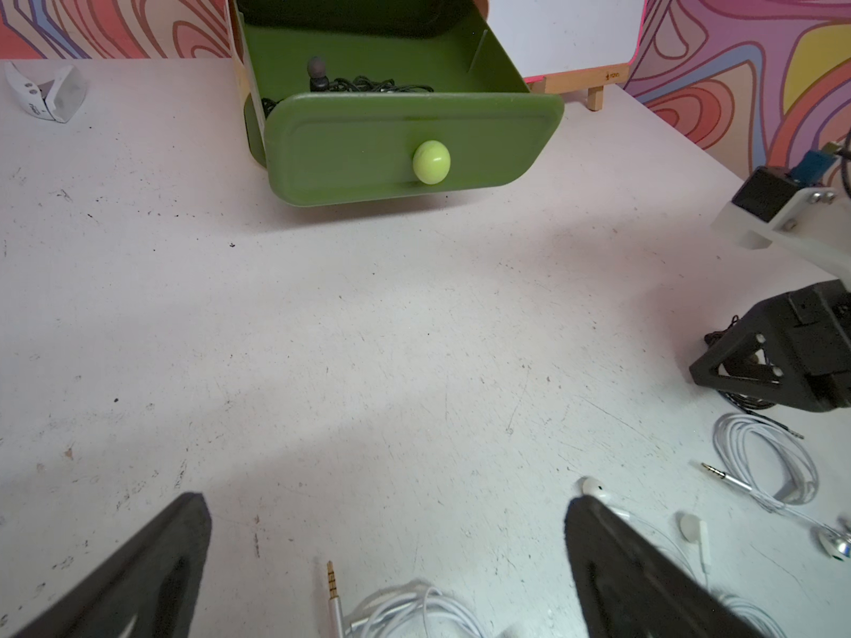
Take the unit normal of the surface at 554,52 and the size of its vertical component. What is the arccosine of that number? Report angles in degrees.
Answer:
60 degrees
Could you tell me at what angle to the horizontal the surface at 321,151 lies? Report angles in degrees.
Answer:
86 degrees
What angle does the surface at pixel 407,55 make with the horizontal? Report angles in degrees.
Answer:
6 degrees
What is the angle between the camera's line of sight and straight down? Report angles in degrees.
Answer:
38 degrees
